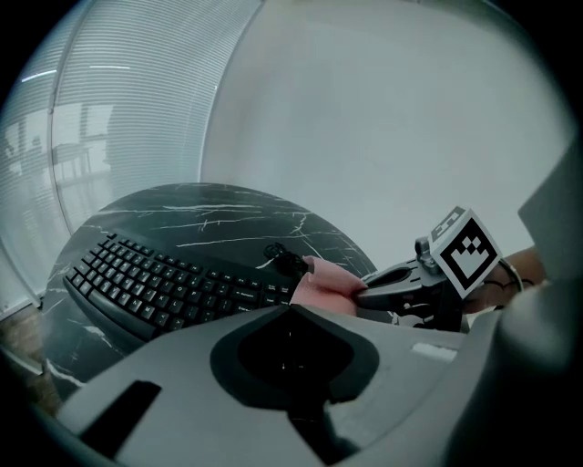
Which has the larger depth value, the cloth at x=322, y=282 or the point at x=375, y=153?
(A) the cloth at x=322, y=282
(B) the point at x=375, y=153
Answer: (B)
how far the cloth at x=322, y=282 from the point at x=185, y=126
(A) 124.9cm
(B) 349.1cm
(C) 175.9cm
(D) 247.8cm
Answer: (A)
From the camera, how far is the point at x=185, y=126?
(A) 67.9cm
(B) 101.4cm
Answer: (A)
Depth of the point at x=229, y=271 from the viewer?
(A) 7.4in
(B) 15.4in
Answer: (A)
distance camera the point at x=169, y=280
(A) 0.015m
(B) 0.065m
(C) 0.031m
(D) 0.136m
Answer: (D)
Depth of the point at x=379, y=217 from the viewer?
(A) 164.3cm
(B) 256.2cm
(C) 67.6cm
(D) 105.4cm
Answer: (C)
